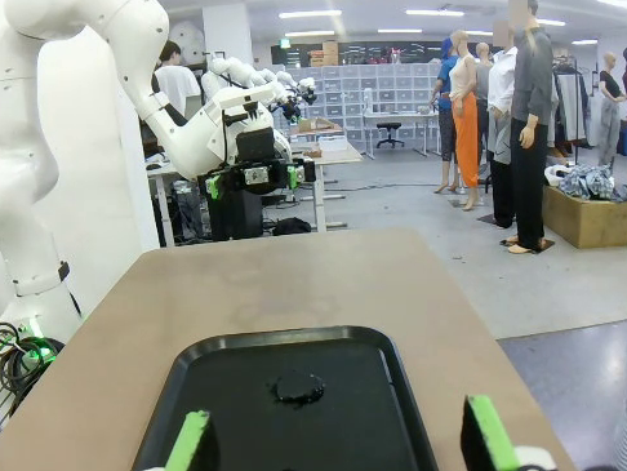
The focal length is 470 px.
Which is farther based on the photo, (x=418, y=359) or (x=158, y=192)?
(x=158, y=192)

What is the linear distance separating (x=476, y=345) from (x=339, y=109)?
5.792 m

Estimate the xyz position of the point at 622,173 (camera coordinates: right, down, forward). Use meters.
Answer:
(3.797, -0.819, 4.902)

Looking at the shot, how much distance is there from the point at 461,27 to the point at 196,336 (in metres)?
6.307

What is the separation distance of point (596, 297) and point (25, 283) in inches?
111.93

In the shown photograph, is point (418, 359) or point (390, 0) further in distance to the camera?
point (390, 0)

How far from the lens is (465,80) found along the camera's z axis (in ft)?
13.413

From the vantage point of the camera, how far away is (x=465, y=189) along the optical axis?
16.264ft

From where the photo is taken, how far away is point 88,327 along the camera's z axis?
66.4cm

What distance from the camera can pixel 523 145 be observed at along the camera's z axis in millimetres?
2926

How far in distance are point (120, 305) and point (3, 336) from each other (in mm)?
270

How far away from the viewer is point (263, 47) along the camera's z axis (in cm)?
585.7

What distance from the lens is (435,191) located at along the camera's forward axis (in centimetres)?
510.2

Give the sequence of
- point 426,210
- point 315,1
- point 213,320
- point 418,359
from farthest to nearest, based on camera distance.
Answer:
point 315,1
point 426,210
point 213,320
point 418,359

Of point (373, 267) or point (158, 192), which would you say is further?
point (158, 192)

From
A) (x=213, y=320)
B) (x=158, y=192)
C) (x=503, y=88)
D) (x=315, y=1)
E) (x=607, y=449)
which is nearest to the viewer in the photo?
(x=213, y=320)

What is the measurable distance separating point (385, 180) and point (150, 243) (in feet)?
13.399

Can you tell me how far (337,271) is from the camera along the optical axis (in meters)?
0.777

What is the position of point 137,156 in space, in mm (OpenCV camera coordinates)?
(-757, -349, 1923)

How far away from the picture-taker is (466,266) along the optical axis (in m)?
3.110

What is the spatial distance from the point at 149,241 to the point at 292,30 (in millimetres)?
4678

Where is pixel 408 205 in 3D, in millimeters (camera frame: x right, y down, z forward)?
(949, -303, 4644)

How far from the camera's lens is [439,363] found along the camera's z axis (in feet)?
1.613
